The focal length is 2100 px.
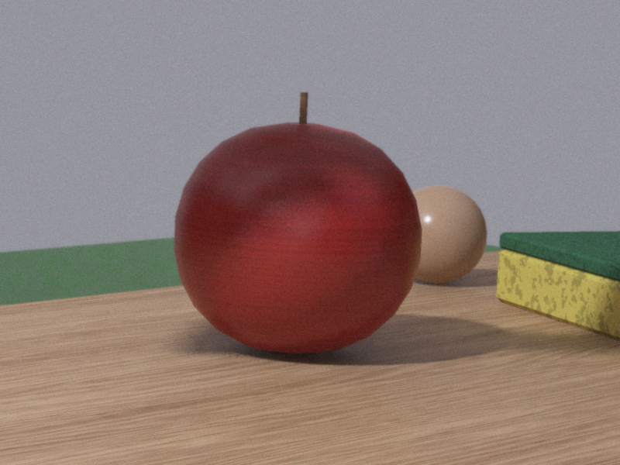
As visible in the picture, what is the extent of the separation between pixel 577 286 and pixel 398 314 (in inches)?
2.62

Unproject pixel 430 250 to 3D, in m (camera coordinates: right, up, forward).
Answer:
(0.048, -0.007, 0.836)

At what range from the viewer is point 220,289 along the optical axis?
2.161ft

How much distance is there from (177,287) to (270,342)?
0.495ft

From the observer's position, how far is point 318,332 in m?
0.661

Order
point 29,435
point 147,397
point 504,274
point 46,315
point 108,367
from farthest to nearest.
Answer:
1. point 504,274
2. point 46,315
3. point 108,367
4. point 147,397
5. point 29,435

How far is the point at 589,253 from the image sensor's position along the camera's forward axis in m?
0.761

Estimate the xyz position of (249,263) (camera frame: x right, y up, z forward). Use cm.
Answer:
(-1.9, -0.9, 65.0)

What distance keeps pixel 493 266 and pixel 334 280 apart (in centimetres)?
27.4

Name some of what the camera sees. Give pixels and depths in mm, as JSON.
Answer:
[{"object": "ball", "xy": [449, 234], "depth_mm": 834}]

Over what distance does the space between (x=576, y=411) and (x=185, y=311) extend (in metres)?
0.189

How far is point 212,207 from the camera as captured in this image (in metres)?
0.658

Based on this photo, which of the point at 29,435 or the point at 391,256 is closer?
the point at 29,435

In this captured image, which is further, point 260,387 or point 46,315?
point 46,315

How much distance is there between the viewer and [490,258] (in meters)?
0.940

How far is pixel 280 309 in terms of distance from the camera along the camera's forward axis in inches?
25.74

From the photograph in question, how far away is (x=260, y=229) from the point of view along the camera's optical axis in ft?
2.126

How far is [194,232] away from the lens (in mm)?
663
